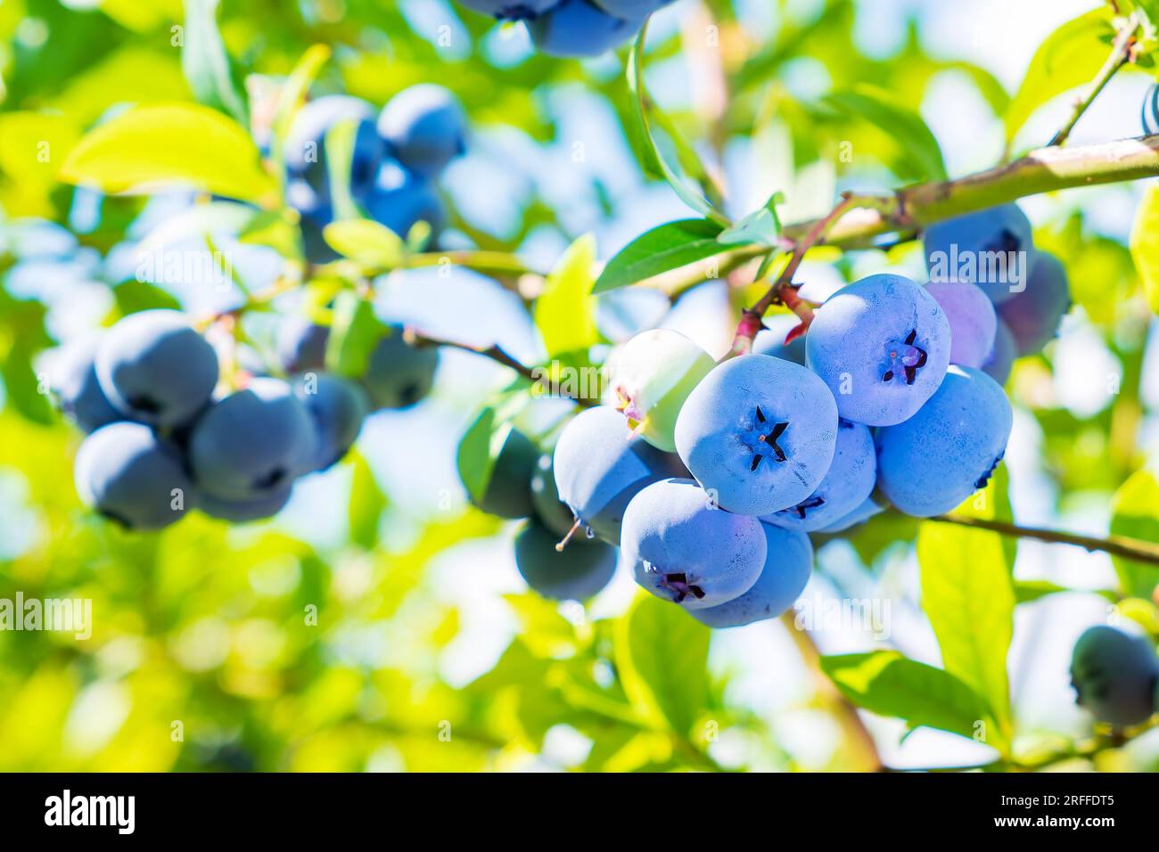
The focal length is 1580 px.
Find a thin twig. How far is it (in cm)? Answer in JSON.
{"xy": [1101, 77], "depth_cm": 17.3}
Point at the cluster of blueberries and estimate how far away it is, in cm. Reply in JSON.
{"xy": [786, 432], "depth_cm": 14.7}
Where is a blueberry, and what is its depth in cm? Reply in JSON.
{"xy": [758, 434], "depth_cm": 14.7}
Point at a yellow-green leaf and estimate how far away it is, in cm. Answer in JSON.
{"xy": [169, 154], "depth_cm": 21.3}
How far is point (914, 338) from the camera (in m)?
0.15
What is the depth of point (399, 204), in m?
0.24
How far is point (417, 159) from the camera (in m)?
0.24
